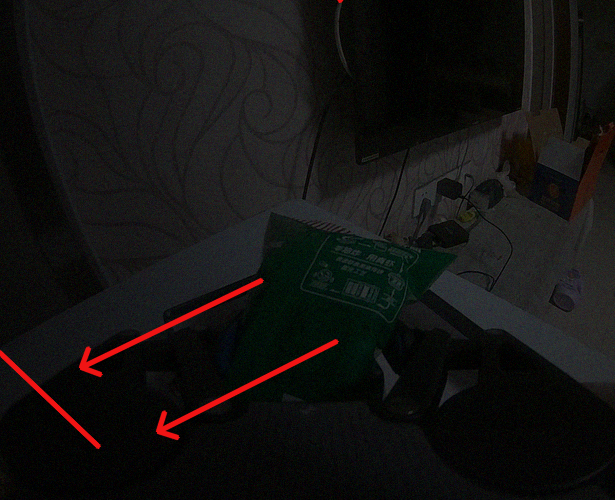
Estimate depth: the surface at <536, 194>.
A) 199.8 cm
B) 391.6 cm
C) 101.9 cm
C

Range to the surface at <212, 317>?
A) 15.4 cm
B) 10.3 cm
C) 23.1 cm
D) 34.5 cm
C

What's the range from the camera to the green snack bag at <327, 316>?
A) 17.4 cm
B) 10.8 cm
B

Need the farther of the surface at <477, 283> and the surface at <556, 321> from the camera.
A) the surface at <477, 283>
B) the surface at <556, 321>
B

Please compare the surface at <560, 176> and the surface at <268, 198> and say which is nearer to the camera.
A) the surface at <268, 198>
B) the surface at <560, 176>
A

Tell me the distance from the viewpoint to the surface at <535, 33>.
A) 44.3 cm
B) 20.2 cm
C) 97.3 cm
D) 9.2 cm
C

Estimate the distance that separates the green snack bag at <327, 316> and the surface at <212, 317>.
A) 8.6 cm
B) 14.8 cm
B

